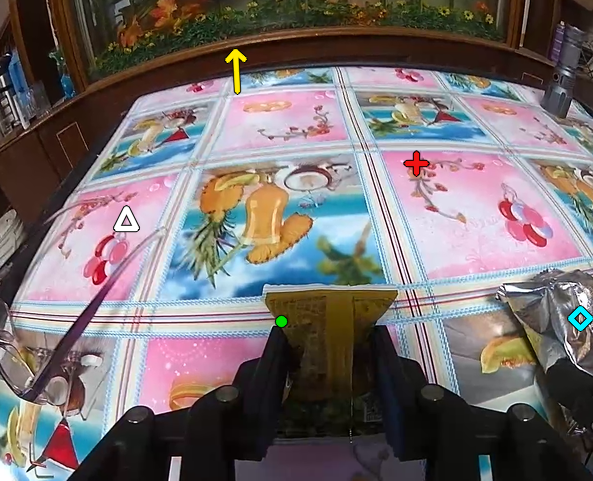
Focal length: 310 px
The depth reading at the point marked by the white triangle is 0.217 m.
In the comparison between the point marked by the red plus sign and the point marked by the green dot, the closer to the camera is the point marked by the green dot.
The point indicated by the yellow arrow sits 0.918 m from the camera.
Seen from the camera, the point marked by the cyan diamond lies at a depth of 0.088 m.
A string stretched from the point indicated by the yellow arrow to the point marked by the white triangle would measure 0.957 m.
